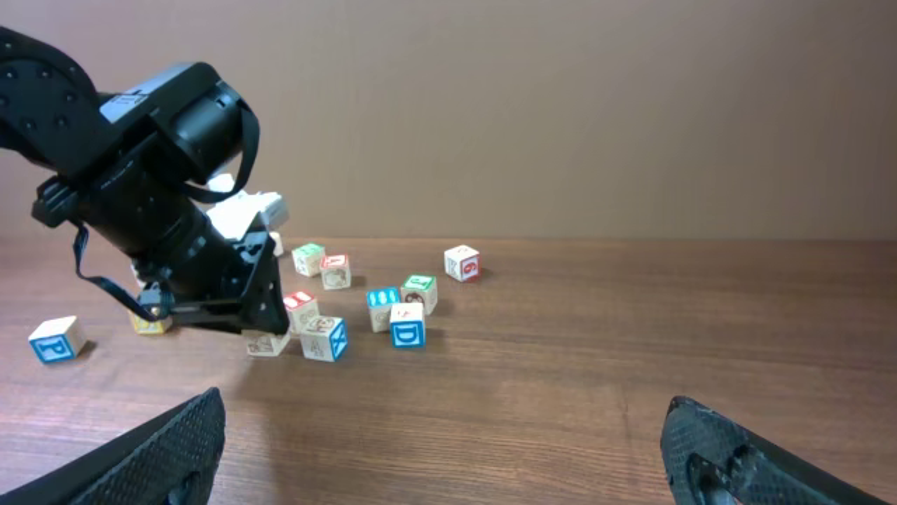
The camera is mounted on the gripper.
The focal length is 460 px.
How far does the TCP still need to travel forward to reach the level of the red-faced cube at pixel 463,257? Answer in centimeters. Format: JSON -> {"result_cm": 39.2}
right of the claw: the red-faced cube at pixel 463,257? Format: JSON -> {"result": true}
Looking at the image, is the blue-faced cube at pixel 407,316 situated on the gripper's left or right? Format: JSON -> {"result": "left"}
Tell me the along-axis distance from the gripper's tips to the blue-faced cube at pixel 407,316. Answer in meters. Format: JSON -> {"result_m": 0.276}
